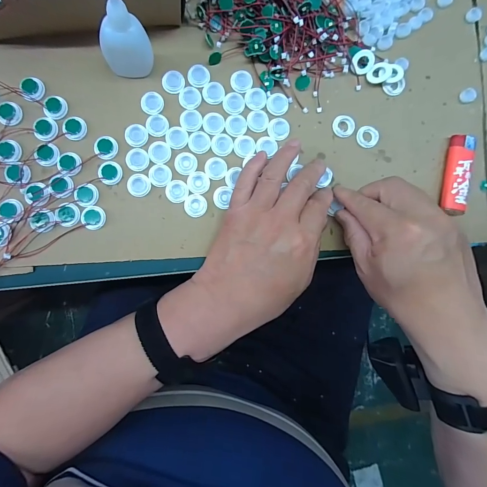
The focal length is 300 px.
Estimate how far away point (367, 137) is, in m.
0.315
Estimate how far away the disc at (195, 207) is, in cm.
30.1
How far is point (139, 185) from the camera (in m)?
0.295
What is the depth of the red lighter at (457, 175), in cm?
31.5
